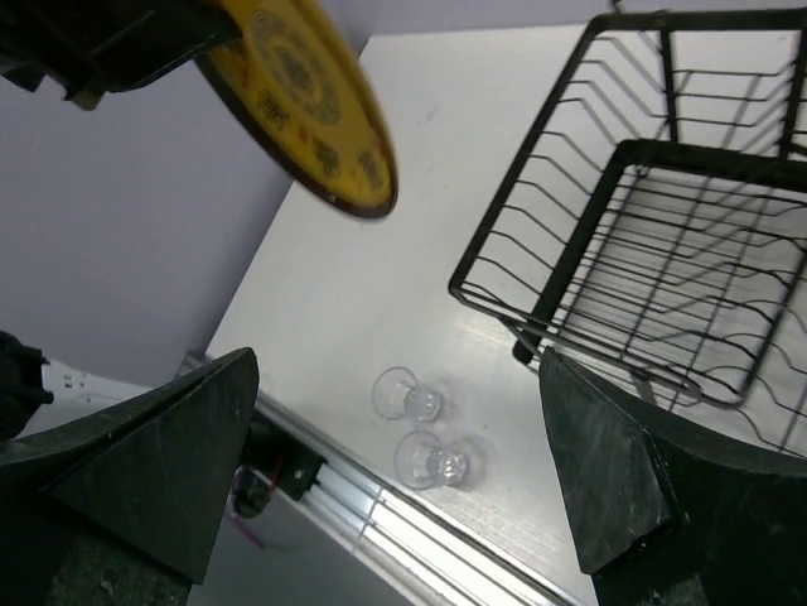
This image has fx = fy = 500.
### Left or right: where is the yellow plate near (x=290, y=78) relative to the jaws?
left

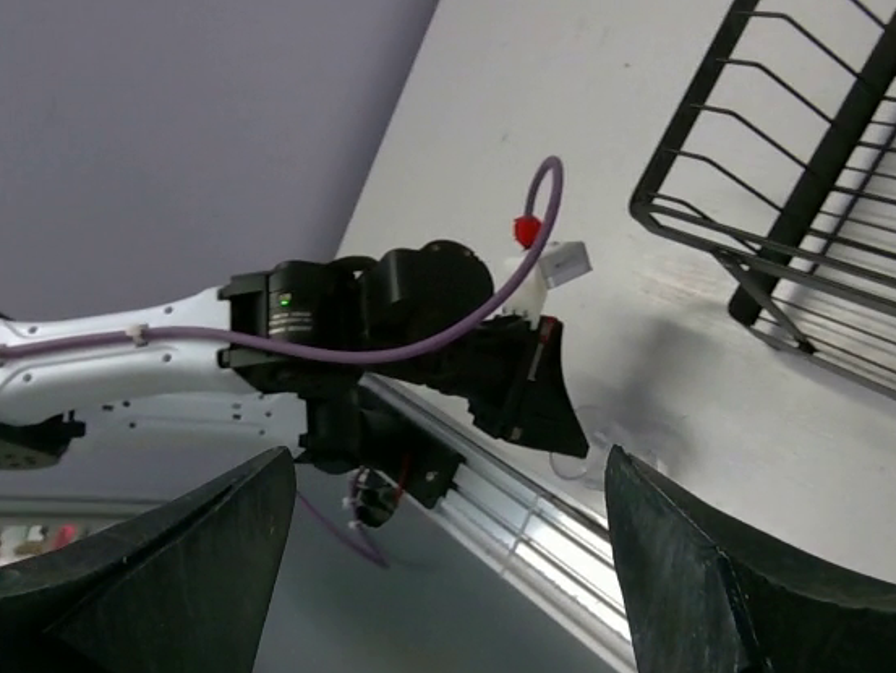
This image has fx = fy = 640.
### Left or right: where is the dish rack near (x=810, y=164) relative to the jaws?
right

